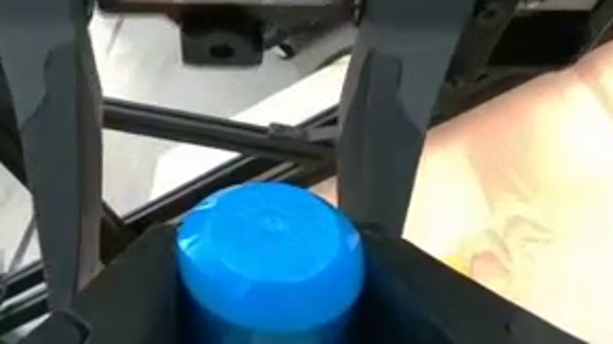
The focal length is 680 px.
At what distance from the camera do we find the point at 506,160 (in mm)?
505

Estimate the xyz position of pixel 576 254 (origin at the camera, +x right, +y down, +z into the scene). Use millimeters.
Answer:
(152, 47, 423)

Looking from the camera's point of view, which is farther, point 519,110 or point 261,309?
point 519,110

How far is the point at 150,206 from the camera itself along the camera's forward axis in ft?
2.246

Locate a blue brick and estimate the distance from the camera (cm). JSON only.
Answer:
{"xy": [267, 303], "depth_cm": 8.8}

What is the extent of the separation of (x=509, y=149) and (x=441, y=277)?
1.461 ft

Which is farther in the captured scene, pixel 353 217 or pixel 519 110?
pixel 519 110

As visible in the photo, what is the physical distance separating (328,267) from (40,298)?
0.656m

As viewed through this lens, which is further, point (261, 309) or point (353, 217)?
point (353, 217)

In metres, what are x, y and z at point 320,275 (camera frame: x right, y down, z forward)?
(0.001, 0.013, 0.090)

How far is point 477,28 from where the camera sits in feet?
0.498

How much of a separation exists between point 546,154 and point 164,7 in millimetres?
388

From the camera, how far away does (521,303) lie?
41.8 cm

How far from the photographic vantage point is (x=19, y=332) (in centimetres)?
68.8

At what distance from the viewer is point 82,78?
12.5 cm

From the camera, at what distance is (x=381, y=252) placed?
95 mm

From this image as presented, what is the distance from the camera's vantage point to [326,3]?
0.158 metres

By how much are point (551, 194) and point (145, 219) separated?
38.1cm
